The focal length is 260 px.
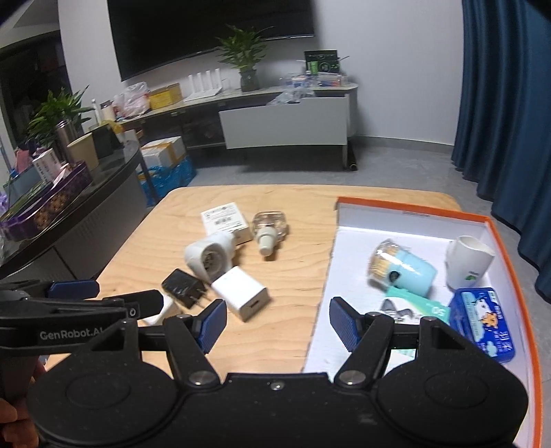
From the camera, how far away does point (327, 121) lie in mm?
1044

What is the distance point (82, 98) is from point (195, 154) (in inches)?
54.33

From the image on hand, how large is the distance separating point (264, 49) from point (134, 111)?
868 mm

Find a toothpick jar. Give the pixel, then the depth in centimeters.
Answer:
[401,267], 23.6 centimeters

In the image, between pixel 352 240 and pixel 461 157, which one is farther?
pixel 461 157

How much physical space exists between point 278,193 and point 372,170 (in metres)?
1.023

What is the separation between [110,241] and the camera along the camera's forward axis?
23.21 inches

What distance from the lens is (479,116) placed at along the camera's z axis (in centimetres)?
89.7

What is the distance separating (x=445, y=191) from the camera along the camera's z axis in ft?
3.538

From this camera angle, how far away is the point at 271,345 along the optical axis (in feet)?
0.785

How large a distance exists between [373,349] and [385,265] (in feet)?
0.643

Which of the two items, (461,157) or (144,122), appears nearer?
(461,157)

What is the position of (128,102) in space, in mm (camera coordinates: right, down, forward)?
(-935, -876, 1238)

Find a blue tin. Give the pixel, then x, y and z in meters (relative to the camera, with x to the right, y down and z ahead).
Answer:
(482,322), at (0.196, 0.077, 0.179)

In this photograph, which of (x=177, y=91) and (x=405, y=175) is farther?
(x=177, y=91)

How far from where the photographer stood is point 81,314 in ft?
0.321

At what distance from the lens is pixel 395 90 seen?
1.235 meters

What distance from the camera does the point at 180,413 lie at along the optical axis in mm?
43

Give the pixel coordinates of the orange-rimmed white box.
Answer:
[348,221]

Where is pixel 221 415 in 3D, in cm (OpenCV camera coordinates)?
(-1.2, 3.6, 4.4)
